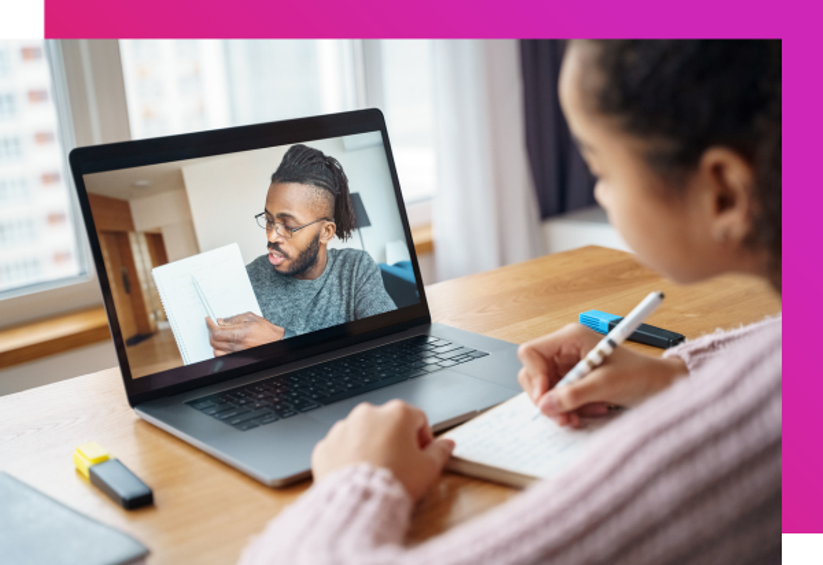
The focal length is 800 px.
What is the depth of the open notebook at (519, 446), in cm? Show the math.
Opposite edges: (447, 466), (616, 414)
Physical size ≈ 15.5 cm
Size in pixels = √((616 − 447)² + (466 − 414)²) = 177 px
Distance = focal length × physical size ÷ size in pixels = 800 × 15.5 ÷ 177 = 70.1 cm
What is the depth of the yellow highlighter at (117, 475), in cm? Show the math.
Opposite edges: (76, 447), (145, 505)
Physical size ≈ 8.0 cm
Size in pixels = √((145 − 76)² + (505 − 447)²) = 90 px
Distance = focal length × physical size ÷ size in pixels = 800 × 8.0 ÷ 90 = 71.1 cm
